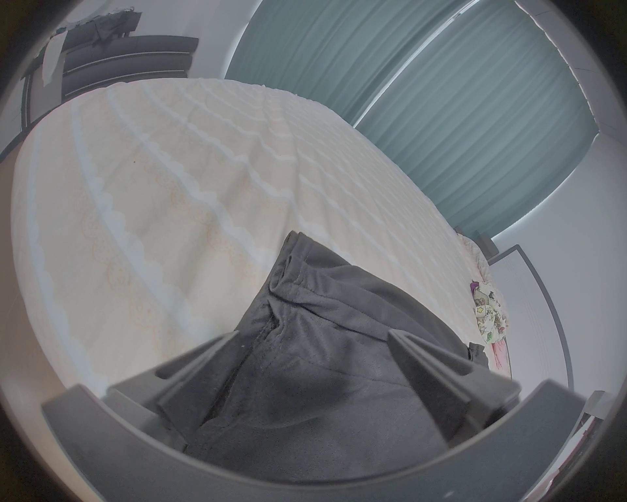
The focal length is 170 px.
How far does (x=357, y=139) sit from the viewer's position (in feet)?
2.483

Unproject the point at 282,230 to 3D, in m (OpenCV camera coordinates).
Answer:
(-0.030, -0.021, 0.168)

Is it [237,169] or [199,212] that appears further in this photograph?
[237,169]

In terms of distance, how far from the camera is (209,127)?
0.650 ft

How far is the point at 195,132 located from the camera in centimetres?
17.6

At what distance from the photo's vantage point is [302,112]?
515 mm

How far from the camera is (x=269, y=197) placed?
0.185 metres

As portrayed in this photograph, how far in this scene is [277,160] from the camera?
234 mm

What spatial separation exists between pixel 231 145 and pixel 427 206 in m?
0.999

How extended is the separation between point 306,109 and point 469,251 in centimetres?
152.8

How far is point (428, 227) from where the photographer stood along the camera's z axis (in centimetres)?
55.7

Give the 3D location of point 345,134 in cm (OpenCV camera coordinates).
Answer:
(14.4, -52.5, 65.8)

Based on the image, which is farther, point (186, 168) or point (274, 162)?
point (274, 162)

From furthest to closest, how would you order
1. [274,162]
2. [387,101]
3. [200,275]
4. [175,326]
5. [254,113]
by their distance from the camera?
[387,101], [254,113], [274,162], [200,275], [175,326]

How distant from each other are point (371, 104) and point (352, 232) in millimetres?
1514

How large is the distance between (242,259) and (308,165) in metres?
0.223

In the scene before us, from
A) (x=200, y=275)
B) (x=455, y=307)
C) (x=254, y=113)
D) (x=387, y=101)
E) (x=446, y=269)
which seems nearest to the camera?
(x=200, y=275)

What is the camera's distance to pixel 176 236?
0.107 m

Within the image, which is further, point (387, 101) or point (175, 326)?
point (387, 101)

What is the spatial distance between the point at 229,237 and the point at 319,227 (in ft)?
0.348

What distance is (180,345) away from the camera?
3.00 inches

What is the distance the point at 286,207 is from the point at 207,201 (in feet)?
0.277

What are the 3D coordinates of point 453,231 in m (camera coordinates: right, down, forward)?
(1.078, -0.152, 1.061)
